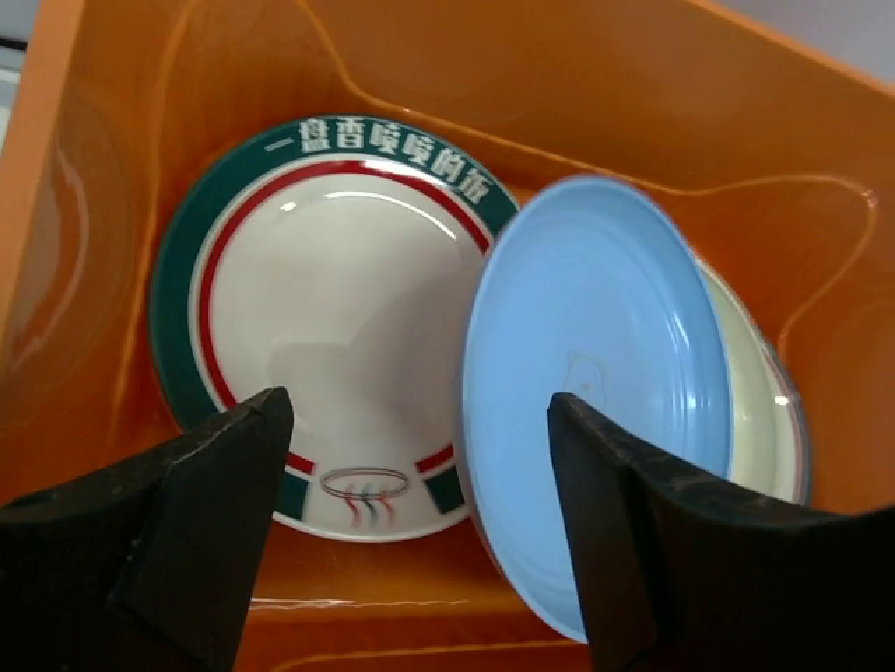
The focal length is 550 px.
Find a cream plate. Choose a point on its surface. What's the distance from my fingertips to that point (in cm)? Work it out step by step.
Where the fingertips would meet: pixel (417, 403), depth ≈ 14.9 cm
Cream plate: pixel (318, 266), depth ≈ 25.8 cm
Forward = object depth - fingertip depth = 25.8 - 14.9 = 10.9 cm
Right of the fingertips ≈ -5.0 cm
Down from the fingertips ≈ -5.2 cm
Total distance = √(forward² + right² + down²) = √(10.9² + (-5.0)² + (-5.2)²) = 13.1 cm
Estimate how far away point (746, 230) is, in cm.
33.5
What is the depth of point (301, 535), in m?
0.250
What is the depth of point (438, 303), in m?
0.276
